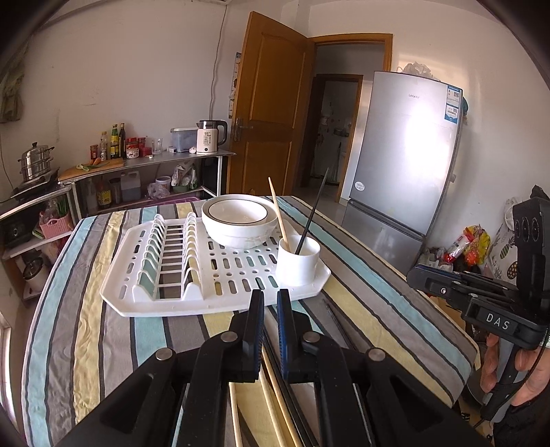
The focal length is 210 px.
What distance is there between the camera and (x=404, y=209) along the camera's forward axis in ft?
2.913

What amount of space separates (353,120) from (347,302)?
2974 mm

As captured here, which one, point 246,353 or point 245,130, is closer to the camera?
point 246,353

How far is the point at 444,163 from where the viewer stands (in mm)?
661

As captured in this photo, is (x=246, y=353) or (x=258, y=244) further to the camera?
(x=258, y=244)

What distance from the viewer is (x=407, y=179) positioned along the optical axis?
832 millimetres

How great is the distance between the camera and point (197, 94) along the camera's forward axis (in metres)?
1.353

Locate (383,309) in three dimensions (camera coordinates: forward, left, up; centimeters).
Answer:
(32.6, -19.8, -12.2)

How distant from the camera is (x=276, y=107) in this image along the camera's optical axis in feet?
5.004

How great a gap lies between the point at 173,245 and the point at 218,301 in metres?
0.182

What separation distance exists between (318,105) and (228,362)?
144.93 inches

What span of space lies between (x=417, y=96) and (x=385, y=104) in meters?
0.183

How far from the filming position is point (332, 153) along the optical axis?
3732 millimetres

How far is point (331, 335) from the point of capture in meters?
0.274

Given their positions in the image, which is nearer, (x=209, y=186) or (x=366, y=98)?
(x=209, y=186)

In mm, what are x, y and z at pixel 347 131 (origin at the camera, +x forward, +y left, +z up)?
(3404, -1400, 2053)

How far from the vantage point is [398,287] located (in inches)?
15.08

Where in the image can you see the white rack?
(220, 275)
